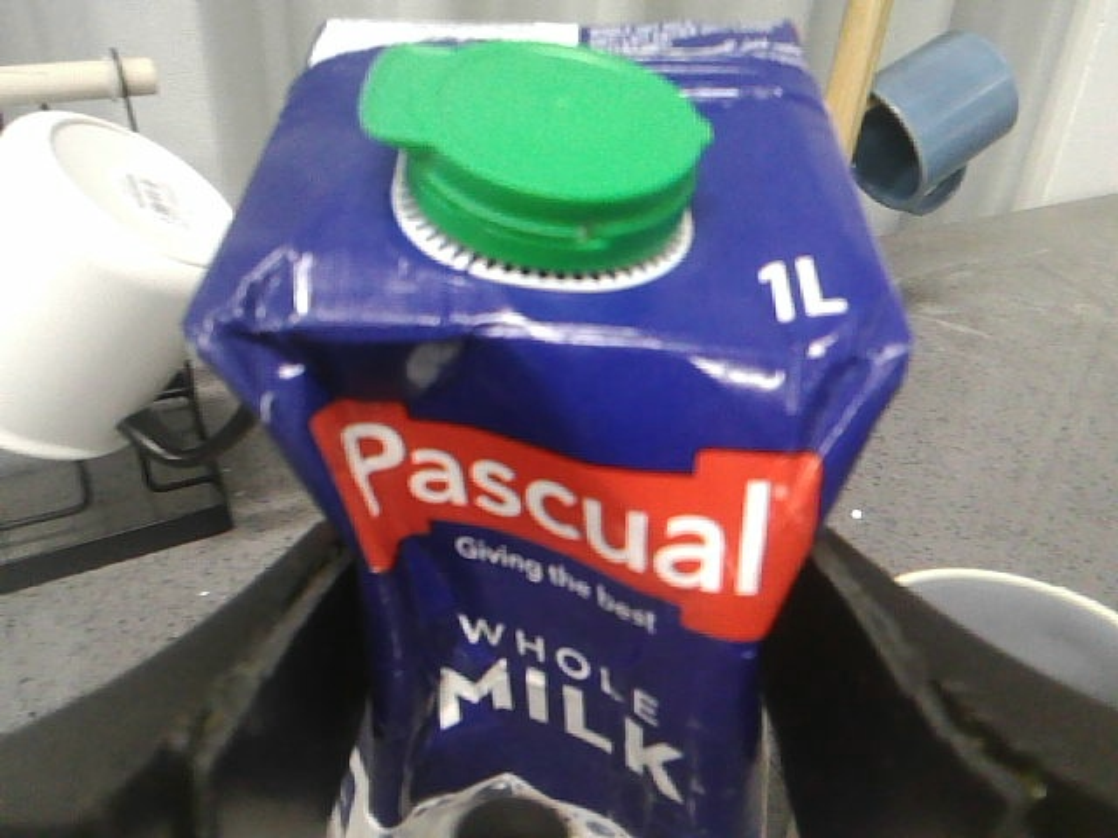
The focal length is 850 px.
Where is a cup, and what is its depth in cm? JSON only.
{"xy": [110, 226], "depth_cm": 26.1}
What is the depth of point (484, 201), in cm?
7.2
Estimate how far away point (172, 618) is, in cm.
32.1
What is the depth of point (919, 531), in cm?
37.3
